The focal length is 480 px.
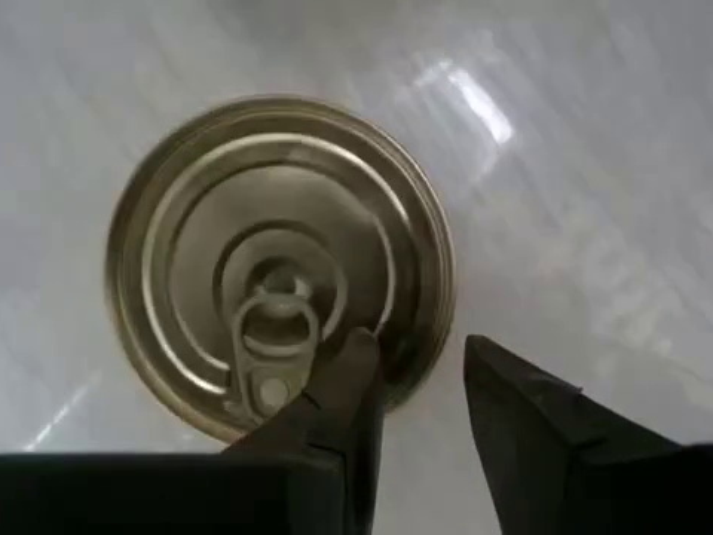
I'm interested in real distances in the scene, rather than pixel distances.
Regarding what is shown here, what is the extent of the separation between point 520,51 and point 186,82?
11.3cm

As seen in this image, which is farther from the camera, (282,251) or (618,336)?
(618,336)

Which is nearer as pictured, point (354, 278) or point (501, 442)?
point (501, 442)

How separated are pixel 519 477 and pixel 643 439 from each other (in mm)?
21

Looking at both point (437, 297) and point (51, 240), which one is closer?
point (437, 297)

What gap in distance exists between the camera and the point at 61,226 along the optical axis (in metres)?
0.177

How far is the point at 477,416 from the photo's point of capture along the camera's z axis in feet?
0.300

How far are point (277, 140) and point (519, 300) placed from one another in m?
0.092

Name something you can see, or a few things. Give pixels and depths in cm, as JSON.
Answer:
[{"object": "gold pull-tab tin", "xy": [281, 268], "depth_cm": 13.2}]

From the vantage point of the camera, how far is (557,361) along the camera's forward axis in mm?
157

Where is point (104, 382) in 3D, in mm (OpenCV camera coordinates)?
(-92, 42, 179)

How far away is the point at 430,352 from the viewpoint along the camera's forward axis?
132mm

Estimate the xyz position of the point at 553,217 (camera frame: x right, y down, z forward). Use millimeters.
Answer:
(65, -16, 155)

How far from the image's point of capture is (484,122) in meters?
0.156

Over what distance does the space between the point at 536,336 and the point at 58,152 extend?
0.589 ft

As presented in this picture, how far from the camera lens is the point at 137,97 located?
17.1 cm

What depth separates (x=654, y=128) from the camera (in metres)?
0.149

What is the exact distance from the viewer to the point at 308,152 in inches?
5.03
